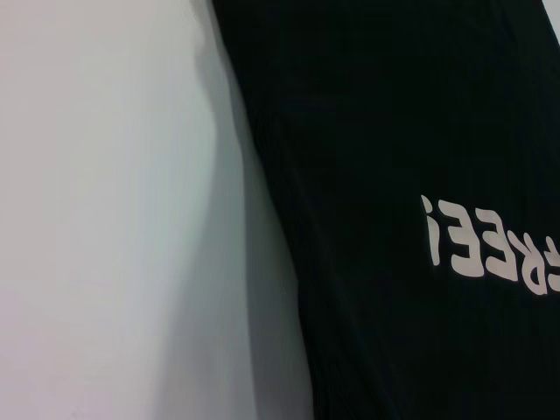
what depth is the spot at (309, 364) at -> 245 mm
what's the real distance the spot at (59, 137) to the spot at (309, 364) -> 146 mm
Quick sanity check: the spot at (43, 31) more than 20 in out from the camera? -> no
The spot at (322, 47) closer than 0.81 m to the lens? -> yes
